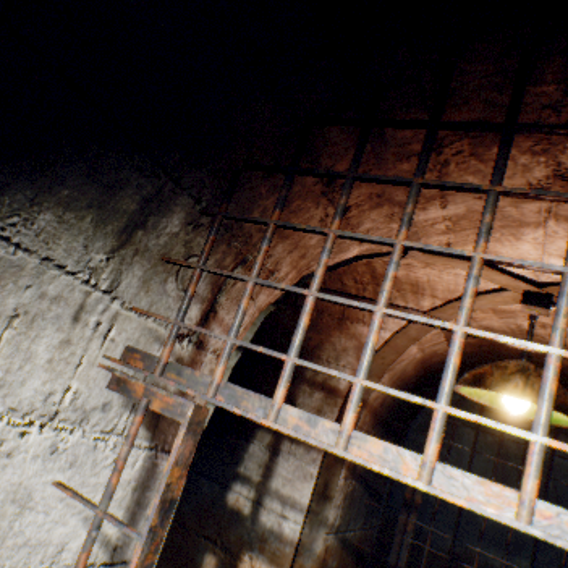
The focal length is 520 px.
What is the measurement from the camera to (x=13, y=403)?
1.07m

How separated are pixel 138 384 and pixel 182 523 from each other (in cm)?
270

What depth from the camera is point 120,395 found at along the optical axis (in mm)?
1378

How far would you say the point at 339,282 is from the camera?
127 inches

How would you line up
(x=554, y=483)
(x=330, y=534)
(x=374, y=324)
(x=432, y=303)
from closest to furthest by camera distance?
(x=374, y=324) < (x=432, y=303) < (x=330, y=534) < (x=554, y=483)

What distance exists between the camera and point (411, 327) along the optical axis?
3203mm

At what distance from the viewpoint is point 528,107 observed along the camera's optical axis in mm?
1370

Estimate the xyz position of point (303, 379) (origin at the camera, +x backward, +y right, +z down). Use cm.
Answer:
(-360, 11, 62)

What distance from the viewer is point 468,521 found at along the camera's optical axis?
23.0ft

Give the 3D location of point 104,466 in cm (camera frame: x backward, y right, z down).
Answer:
(-139, -49, 49)

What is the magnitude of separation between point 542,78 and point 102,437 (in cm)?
140

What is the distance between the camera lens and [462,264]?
2.40 meters

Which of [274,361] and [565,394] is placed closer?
[565,394]

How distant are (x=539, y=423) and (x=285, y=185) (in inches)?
28.0

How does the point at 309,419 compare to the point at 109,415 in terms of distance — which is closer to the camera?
the point at 309,419

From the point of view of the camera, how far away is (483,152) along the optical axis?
62.6 inches

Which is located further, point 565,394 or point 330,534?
point 330,534

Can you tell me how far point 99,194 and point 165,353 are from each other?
0.41 metres

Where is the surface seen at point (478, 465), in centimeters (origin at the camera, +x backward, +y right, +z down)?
(-711, 235, 221)

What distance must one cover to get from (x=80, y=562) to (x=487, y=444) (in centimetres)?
661

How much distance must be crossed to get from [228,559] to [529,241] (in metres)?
2.64

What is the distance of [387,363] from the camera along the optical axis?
11.2 feet

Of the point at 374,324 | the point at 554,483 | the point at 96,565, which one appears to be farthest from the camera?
the point at 554,483
